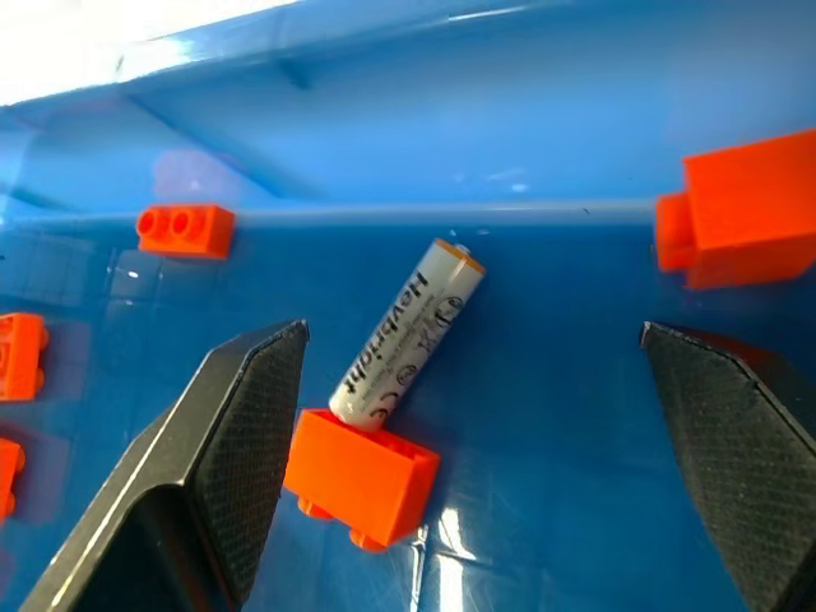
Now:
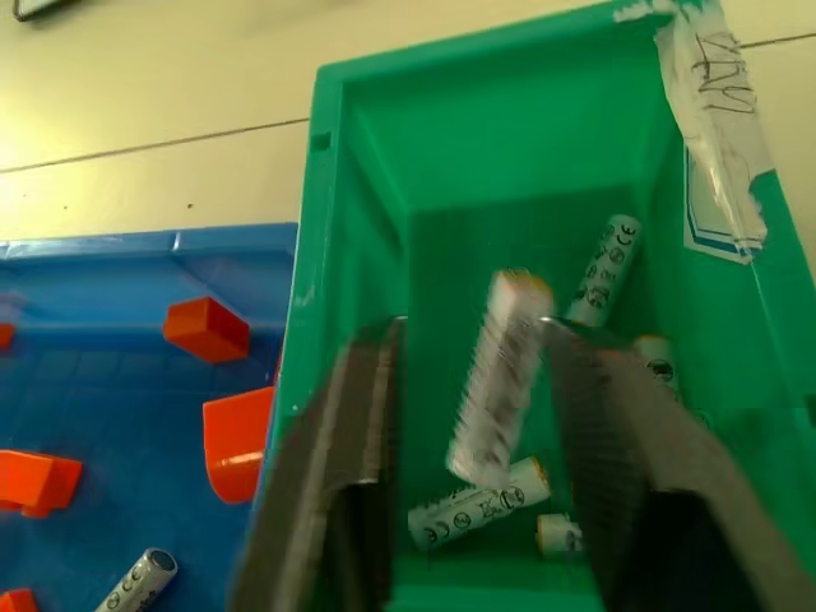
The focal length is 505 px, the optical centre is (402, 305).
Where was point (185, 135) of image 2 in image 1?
out of view
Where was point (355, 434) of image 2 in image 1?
on the gripper
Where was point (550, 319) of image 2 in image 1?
on the gripper
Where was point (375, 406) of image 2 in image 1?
on the gripper
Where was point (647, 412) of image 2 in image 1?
on the gripper
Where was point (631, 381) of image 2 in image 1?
on the gripper
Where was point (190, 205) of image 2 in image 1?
out of view
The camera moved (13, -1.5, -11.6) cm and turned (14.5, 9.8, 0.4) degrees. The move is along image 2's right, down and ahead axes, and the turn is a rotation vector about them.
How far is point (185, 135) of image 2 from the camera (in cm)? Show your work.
Match in image 1: out of view, so can't triangulate
Depth by eye ≈ 30.8 cm
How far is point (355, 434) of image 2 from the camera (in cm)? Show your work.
Match in image 1: it moves with the camera, so can't triangulate
Depth by eye ≈ 6.3 cm
